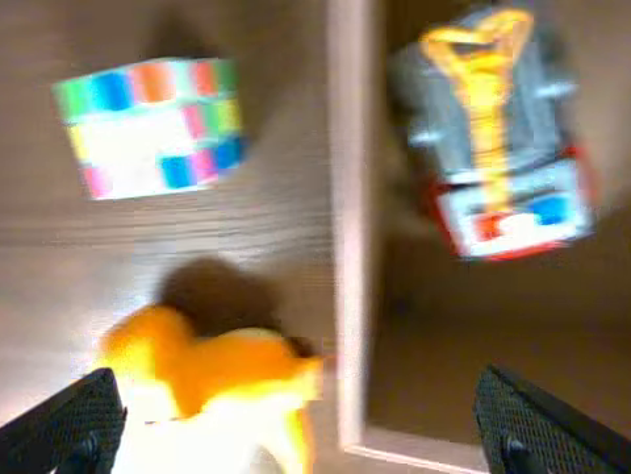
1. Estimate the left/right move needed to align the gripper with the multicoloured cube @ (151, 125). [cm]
6.6 centimetres left
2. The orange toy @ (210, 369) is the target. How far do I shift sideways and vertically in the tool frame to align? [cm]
5.4 centimetres left, 10.5 centimetres down
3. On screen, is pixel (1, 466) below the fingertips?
Yes
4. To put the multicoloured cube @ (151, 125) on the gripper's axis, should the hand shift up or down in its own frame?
Up
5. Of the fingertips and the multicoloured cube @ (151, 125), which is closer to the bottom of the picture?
The fingertips
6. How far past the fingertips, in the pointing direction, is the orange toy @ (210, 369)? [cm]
Approximately 11.8 centimetres
